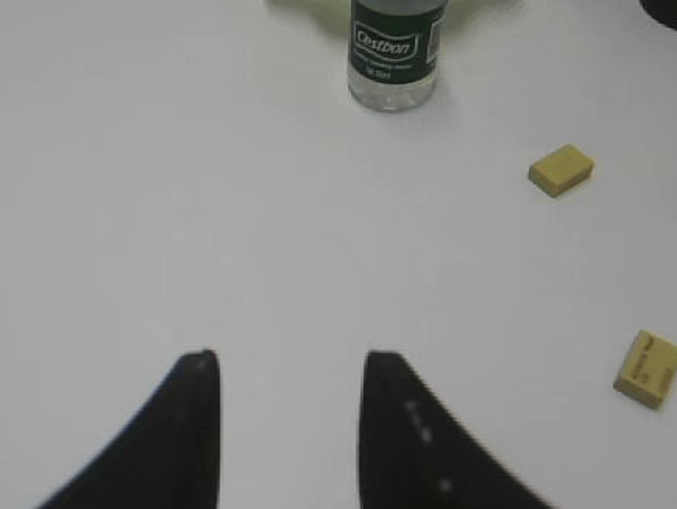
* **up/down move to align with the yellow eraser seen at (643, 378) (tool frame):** down by 135 mm
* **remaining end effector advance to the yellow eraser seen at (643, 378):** 208 mm
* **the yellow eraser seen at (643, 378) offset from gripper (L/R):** right by 170 mm
